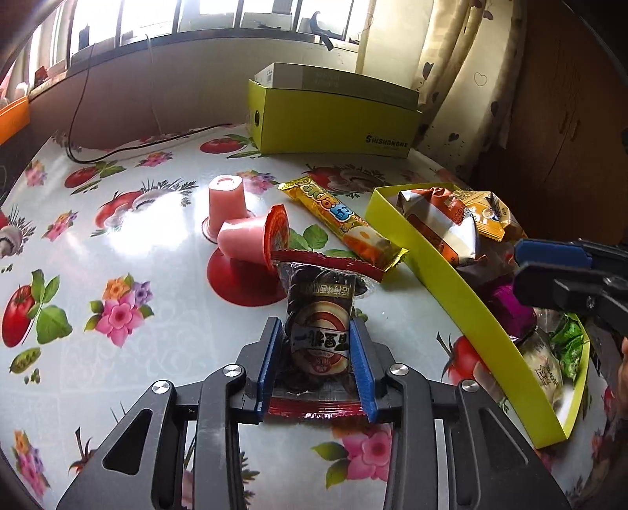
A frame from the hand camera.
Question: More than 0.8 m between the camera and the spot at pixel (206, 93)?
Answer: no

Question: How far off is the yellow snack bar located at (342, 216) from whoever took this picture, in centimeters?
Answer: It's 19.0 cm away.

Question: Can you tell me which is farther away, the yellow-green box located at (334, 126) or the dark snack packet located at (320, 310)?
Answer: The yellow-green box is the farther one.

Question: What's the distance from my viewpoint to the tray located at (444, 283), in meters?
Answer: I'd say 0.159 m.

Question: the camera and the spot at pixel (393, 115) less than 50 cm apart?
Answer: yes

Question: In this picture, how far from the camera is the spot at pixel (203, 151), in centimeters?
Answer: About 29.5 cm from the camera.

